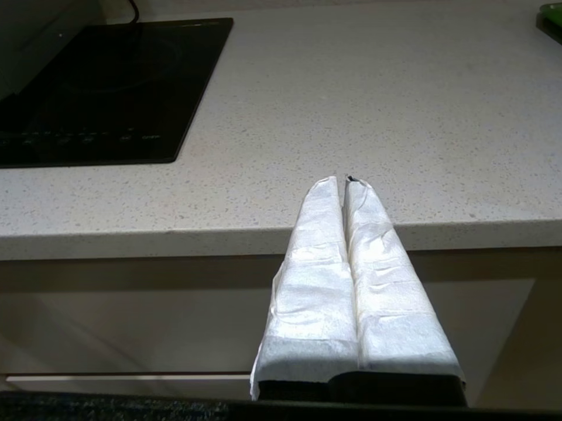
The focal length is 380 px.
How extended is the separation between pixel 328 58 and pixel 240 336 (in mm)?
420

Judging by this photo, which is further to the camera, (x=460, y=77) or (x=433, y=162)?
(x=460, y=77)

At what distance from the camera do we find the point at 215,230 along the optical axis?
34.2cm

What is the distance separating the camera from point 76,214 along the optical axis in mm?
372

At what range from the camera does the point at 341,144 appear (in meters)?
0.412

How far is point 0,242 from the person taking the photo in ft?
1.200

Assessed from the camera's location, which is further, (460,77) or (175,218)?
(460,77)

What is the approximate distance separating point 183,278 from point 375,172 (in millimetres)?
231

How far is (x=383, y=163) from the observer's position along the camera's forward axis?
1.259ft

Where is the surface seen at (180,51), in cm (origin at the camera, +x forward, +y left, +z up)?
(61.7, 16.2, 25.7)

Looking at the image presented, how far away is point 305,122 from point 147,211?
8.10 inches

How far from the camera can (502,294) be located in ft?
1.352

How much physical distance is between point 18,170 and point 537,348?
0.657 meters

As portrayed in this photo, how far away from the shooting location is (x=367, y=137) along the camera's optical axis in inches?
16.39

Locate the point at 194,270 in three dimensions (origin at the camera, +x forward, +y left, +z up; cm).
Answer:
(40.0, 9.0, -6.3)

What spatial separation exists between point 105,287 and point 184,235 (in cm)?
14.9

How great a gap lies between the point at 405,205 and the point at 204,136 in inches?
9.61

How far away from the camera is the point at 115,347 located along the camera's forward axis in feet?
1.750

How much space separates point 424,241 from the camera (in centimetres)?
34.3

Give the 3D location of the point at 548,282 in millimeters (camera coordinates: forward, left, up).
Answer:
(390, -292, -79)
